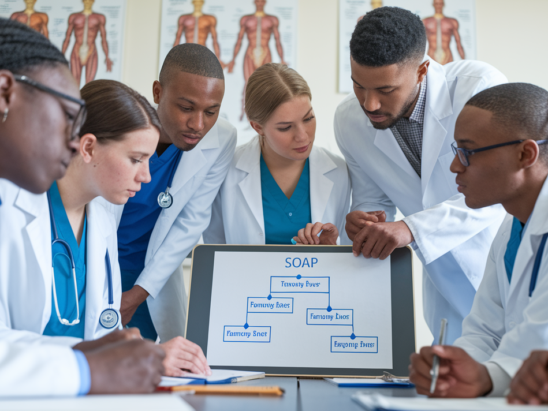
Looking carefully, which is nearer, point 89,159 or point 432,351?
point 432,351

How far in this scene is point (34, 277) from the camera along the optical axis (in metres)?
1.24

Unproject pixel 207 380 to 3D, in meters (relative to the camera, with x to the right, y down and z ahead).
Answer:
(-0.14, 0.38, 1.12)

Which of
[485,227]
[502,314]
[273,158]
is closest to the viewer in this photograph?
[502,314]

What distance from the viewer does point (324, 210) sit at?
1.98m

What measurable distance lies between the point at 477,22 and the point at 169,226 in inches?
91.9

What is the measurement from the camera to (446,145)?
1.84m

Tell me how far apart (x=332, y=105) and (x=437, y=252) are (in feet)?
5.44

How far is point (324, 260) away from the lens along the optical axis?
5.07 ft

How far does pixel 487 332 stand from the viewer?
4.47 feet

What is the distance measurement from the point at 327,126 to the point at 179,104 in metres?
1.35

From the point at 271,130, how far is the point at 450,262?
811 millimetres

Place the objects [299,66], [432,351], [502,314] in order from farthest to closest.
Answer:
[299,66] > [502,314] > [432,351]

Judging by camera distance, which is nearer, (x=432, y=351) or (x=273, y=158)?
(x=432, y=351)

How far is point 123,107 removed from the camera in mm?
1521

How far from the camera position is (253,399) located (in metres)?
0.88

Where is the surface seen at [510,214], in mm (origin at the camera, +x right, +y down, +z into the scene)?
(677, 26, 1480)

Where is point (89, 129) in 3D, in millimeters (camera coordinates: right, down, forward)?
(-524, -218, 1492)

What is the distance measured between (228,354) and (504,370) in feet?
2.40

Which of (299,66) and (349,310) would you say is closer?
(349,310)

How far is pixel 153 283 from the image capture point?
1.78 metres

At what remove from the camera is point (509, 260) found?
1366mm

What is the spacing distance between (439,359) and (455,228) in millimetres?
755
